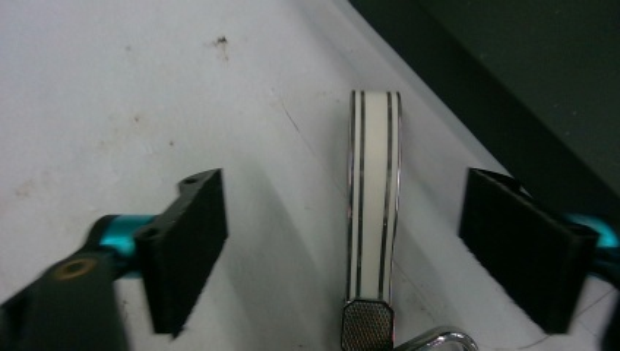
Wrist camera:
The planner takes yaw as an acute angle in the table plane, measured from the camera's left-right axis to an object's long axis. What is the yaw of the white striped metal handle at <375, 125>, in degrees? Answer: about 85 deg
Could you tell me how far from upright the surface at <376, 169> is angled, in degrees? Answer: about 83 deg
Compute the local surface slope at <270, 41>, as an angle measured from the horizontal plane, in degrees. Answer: about 0 deg
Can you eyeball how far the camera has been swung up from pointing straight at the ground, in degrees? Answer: about 16 deg
